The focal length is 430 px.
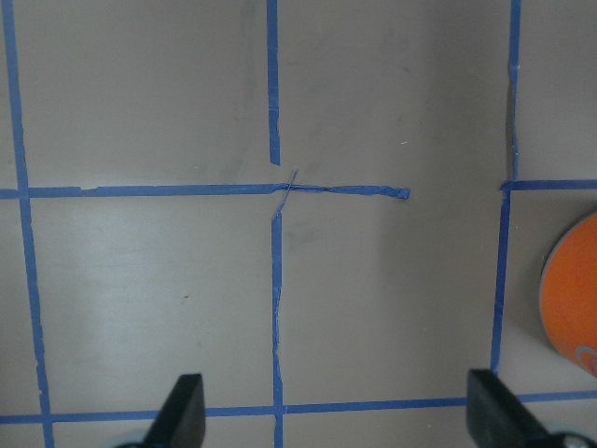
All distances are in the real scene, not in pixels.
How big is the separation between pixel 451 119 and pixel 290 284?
230 millimetres

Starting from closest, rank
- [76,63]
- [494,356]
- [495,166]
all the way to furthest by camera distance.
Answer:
[76,63], [495,166], [494,356]

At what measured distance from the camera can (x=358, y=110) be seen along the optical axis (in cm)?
42.3

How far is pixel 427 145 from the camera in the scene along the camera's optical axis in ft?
1.417

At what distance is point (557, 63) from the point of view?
42.7 cm

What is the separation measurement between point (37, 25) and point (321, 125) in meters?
0.277

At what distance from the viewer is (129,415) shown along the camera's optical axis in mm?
458

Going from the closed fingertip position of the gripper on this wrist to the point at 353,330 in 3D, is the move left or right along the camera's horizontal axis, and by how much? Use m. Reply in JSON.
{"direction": "right", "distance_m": 0.044}

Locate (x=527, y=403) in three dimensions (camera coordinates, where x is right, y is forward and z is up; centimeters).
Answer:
(25.5, 48.2, -19.9)

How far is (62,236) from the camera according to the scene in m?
0.426

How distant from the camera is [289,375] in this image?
0.461 metres

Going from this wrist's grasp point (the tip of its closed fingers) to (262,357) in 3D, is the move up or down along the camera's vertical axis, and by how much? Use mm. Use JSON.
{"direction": "down", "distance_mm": 81}

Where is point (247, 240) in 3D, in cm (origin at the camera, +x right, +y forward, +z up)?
(-5.3, 43.6, -1.5)

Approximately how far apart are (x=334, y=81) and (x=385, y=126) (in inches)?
2.61

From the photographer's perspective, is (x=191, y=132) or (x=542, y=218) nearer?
(x=191, y=132)

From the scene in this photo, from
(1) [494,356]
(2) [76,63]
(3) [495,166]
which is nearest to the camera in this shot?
(2) [76,63]

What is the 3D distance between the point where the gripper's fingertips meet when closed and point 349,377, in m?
0.325

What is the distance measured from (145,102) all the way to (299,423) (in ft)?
1.206

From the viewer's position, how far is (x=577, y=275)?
0.396m

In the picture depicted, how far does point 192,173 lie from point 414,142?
0.221m

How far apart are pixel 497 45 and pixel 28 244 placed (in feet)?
1.638

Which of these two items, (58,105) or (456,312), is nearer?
(58,105)

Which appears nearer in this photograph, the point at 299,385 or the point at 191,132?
the point at 191,132

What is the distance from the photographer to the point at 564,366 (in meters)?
0.478

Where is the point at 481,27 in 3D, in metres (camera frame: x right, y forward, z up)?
(0.176, 0.418, 0.192)

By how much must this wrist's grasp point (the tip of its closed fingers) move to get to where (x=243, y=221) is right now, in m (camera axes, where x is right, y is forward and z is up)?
(-0.068, 0.273, 0.062)

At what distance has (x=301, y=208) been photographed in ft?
1.426
